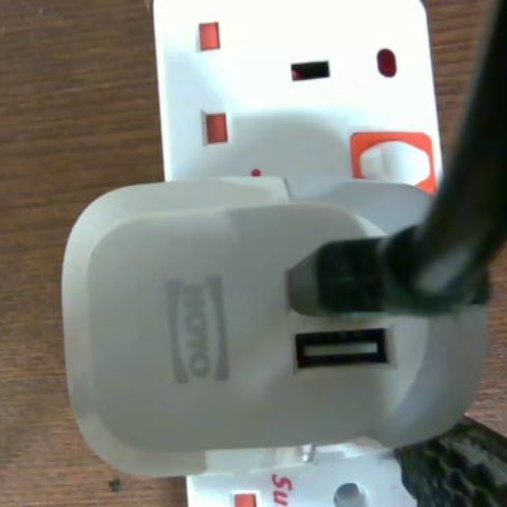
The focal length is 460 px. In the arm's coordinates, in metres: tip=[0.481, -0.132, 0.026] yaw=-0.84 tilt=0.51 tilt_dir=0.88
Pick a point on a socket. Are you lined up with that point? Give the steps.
Socket: pixel (296, 85)
Spot straight below the gripper: (193, 419)
Error right in the picture ~ 0.023 m
Error up in the picture ~ 0.077 m
Picture right, in the arm's axes = (cos(yaw), sin(yaw)) = (cos(-0.84), sin(-0.84)) = (0.667, -0.745)
Picture up, in the arm's axes = (-sin(yaw), cos(yaw)) = (0.745, 0.667)
Move = error right * picture right + error up * picture up = 0.023 * (0.667, -0.745) + 0.077 * (0.745, 0.667) = (0.073, 0.034) m
Target = tip + move = (0.481, -0.132) + (0.073, 0.034) = (0.554, -0.098) m
Distance to move = sqrt(0.073**2 + 0.034**2) = 0.081 m
Lined up (within 0.02 m)? 0.081 >= 0.02, so no
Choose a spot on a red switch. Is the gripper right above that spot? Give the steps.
Red switch: pixel (395, 155)
Spot straight below the gripper: (193, 419)
Error right in the picture ~ 0.047 m
Error up in the picture ~ 0.060 m
Picture right, in the arm's axes = (cos(yaw), sin(yaw)) = (cos(-0.84), sin(-0.84)) = (0.667, -0.745)
Picture up, in the arm's axes = (-sin(yaw), cos(yaw)) = (0.745, 0.667)
Move = error right * picture right + error up * picture up = 0.047 * (0.667, -0.745) + 0.060 * (0.745, 0.667) = (0.076, 0.005) m
Target = tip + move = (0.481, -0.132) + (0.076, 0.005) = (0.557, -0.127) m
Distance to move = sqrt(0.076**2 + 0.005**2) = 0.076 m
Lined up (within 0.02 m)? 0.076 >= 0.02, so no
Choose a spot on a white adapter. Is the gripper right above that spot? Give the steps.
White adapter: pixel (269, 338)
Spot straight below the gripper: (193, 419)
Error right in the picture ~ 0.014 m
Error up in the picture ~ 0.018 m
Picture right, in the arm's axes = (cos(yaw), sin(yaw)) = (cos(-0.84), sin(-0.84)) = (0.667, -0.745)
Picture up, in the arm's axes = (-sin(yaw), cos(yaw)) = (0.745, 0.667)
Move = error right * picture right + error up * picture up = 0.014 * (0.667, -0.745) + 0.018 * (0.745, 0.667) = (0.023, 0.002) m
Target = tip + move = (0.481, -0.132) + (0.023, 0.002) = (0.504, -0.130) m
Distance to move = sqrt(0.023**2 + 0.002**2) = 0.023 m
Lined up (within 0.02 m)? 0.023 >= 0.02, so no
